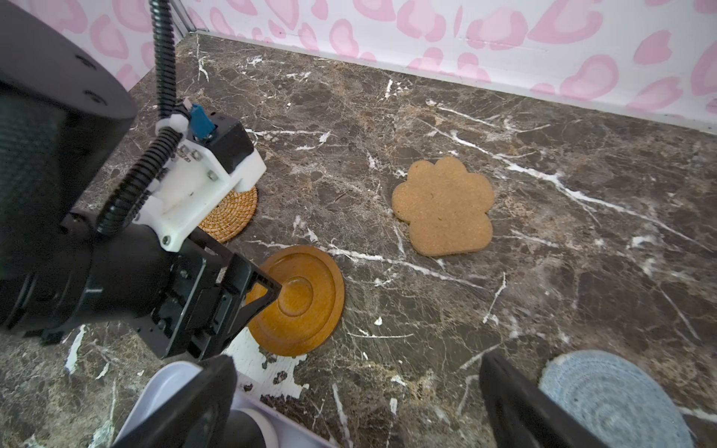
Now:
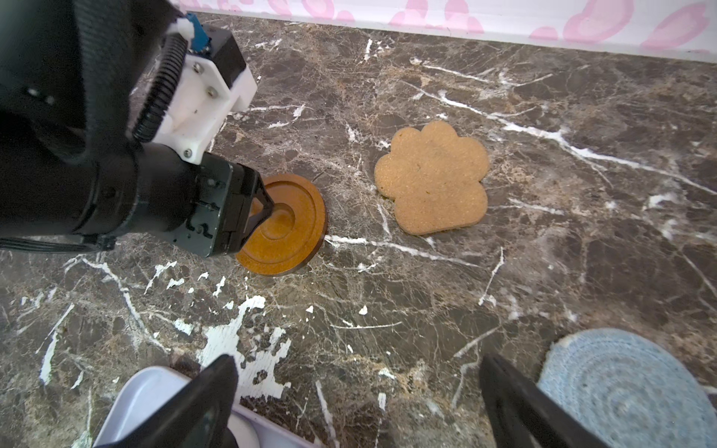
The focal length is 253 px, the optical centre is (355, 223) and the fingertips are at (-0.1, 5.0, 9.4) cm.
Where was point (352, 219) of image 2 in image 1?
[370, 237]
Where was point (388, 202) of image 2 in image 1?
[403, 225]
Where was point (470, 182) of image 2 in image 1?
[477, 212]
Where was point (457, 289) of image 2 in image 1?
[464, 307]
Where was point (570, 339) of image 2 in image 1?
[563, 358]
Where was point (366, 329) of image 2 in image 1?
[380, 339]
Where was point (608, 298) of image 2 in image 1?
[597, 323]
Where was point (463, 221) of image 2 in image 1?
[471, 246]
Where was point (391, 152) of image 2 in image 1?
[408, 181]
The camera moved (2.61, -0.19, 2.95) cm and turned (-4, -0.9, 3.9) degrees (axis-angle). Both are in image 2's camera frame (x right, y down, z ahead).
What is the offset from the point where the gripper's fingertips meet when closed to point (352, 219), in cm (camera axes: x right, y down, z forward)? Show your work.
Same point in image 1: (370, 237)
Lens distortion: small
Without the rotation = (370, 237) rotated by (4, 0.9, -3.9) degrees = (374, 218)
Parallax in x = 374 - 352 = 22 px
Pixels from centre = 374 - 355 = 19 px
Depth = (focal length * move right - pixels from centre * move ahead) / parallax = (253 * 2.61 - 19 * 2.95) / 22 = (660.33 - 56.05) / 22 = 604.28 / 22 = 27.5 cm
Right of the camera = (x - centre x) * depth / focal length = (352 - 355) * 27.5 / 253 = -0.3 cm
Down from the camera = (y - centre y) * depth / focal length = (219 - 223) * 27.5 / 253 = -0.4 cm
From the fingertips = (right, down, depth) - fingertips = (-0.3, -0.4, 27.5) - (-0.1, 5.0, 9.4) = (-0.2, -5.4, 18.1) cm
Is that point where the fingertips would close? no
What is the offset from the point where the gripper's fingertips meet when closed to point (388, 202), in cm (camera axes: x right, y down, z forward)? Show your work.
Same point in image 1: (403, 225)
Lens distortion: small
Without the rotation = (403, 225) rotated by (4, 0.9, -3.9) degrees = (407, 204)
Parallax in x = 407 - 388 = 19 px
Pixels from centre = 407 - 355 = 52 px
Depth = (focal length * move right - pixels from centre * move ahead) / parallax = (253 * 2.61 - 52 * 2.95) / 19 = (660.33 - 153.4) / 19 = 506.93 / 19 = 26.7 cm
Right of the camera ~ 3.4 cm
Down from the camera ~ -2.0 cm
From the fingertips = (right, down, depth) - fingertips = (3.4, -2.0, 26.7) - (-0.1, 5.0, 9.4) = (3.5, -7.0, 17.3) cm
Is that point where the fingertips would close? no
